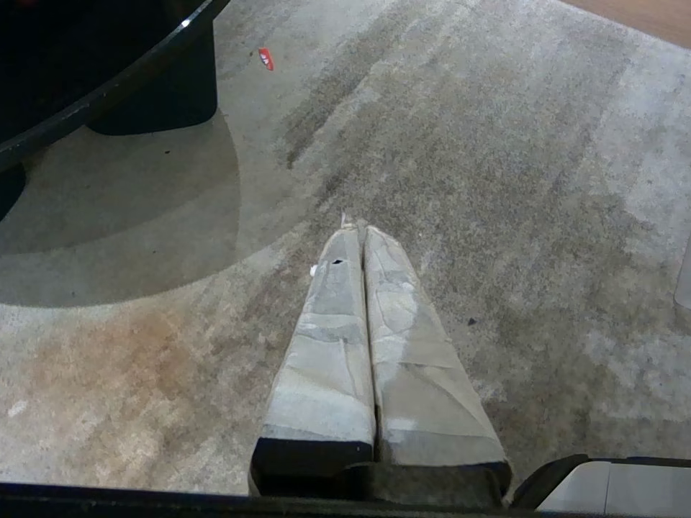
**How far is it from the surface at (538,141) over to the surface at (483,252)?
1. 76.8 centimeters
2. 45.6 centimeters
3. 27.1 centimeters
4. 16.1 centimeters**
3. 27.1 centimeters

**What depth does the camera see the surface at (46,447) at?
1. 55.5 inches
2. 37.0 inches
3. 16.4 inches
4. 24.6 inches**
4. 24.6 inches

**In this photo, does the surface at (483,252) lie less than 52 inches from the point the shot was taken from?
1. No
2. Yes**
2. Yes

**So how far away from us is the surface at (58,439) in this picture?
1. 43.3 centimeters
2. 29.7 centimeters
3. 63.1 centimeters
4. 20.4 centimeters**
3. 63.1 centimeters

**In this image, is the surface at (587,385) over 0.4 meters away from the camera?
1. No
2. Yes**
2. Yes

